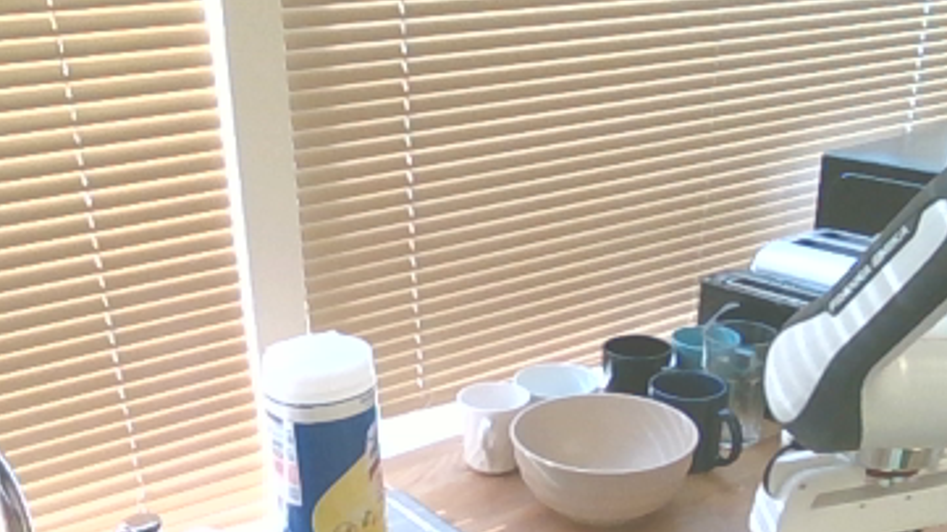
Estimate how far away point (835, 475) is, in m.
0.798
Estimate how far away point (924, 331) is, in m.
0.593
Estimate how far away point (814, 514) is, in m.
0.810
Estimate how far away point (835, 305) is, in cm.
64.1
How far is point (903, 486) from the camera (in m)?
0.827
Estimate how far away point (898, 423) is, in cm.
66.3
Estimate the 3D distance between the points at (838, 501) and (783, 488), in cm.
5.5
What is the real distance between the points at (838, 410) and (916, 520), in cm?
25.6
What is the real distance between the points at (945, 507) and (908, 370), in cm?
25.3
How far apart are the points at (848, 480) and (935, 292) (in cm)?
27.8
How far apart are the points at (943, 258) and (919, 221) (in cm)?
3.1
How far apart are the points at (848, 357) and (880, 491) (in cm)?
24.3
